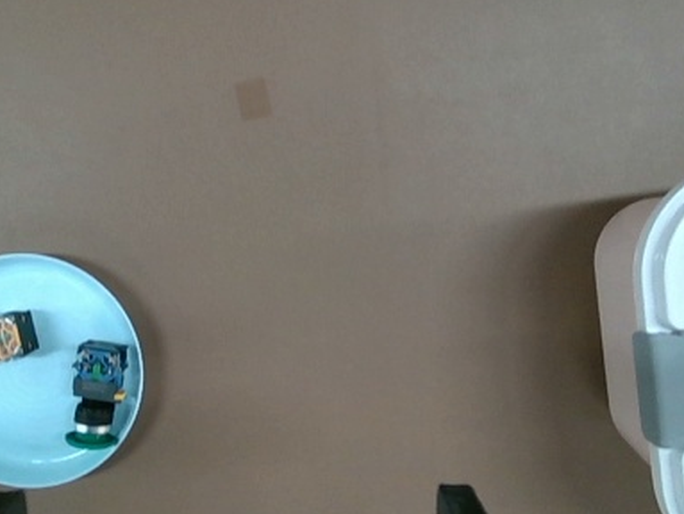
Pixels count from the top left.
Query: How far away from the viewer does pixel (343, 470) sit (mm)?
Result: It's about 553 millimetres away.
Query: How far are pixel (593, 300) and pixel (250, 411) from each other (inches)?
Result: roughly 11 inches
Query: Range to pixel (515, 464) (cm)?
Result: About 56 centimetres.
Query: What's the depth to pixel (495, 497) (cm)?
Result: I'd say 56 centimetres.
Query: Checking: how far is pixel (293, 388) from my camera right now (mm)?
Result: Approximately 546 millimetres.
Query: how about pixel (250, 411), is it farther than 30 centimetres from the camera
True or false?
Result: true
